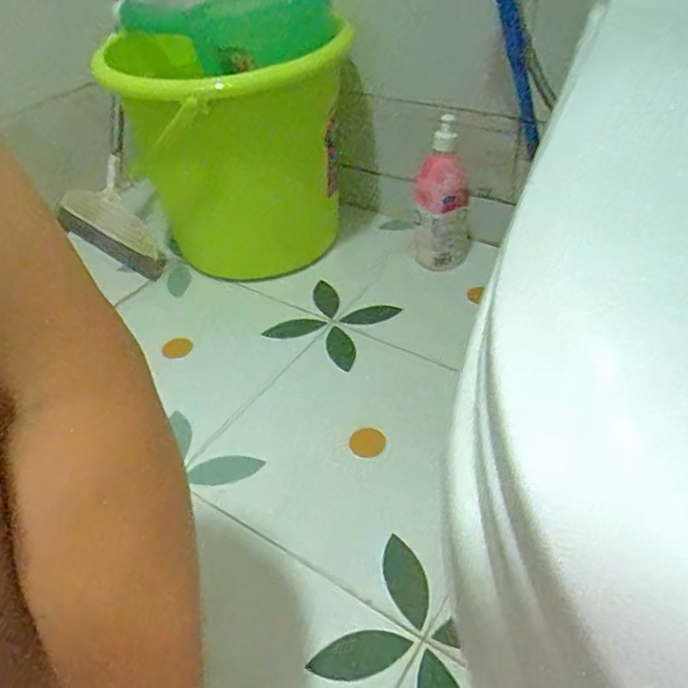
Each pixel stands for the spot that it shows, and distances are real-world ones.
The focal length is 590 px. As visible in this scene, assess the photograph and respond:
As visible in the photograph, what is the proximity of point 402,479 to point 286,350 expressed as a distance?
25.2 cm

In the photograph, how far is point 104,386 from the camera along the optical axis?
9.86 inches

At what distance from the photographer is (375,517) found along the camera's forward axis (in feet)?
1.934

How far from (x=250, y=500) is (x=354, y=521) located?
4.40 inches

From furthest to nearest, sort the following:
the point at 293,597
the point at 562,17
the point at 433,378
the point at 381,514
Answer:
the point at 433,378 > the point at 381,514 > the point at 293,597 > the point at 562,17

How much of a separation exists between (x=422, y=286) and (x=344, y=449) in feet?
1.079

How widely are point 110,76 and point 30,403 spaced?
0.648m

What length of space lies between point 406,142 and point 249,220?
26.2 centimetres

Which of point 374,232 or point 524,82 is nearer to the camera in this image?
point 524,82

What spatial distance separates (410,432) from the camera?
0.654 metres

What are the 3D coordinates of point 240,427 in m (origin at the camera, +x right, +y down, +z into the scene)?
(-0.120, 0.097, 0.687)

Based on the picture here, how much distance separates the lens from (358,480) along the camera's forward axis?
624 millimetres

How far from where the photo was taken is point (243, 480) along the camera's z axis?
631mm

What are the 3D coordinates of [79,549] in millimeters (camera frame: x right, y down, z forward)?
(-113, 88, 252)

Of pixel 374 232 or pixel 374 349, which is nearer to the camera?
pixel 374 349

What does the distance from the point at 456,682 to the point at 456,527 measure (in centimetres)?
38.8

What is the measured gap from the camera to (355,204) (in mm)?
1011

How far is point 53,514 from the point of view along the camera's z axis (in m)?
0.246

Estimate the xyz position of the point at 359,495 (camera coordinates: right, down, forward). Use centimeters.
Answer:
(1.6, 15.6, 61.1)

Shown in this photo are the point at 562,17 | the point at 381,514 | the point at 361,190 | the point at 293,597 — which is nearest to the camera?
the point at 562,17

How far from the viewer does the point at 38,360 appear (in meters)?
0.229

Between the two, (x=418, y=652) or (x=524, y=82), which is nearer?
(x=418, y=652)

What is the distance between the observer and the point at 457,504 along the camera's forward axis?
0.159m
